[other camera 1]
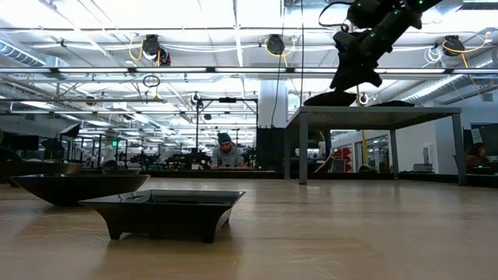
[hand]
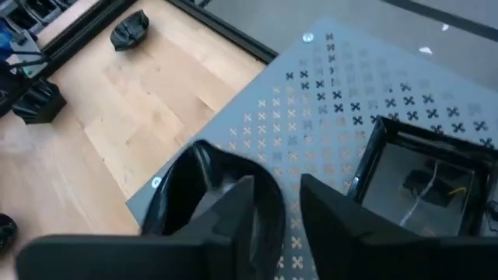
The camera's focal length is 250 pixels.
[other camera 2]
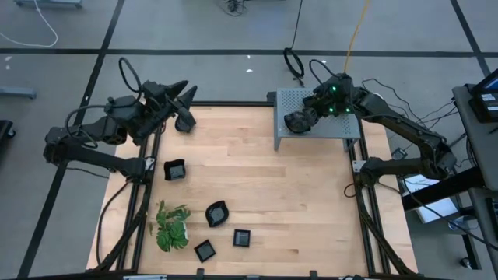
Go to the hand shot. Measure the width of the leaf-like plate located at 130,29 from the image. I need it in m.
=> 0.084
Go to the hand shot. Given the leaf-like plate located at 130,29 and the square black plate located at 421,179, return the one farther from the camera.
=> leaf-like plate
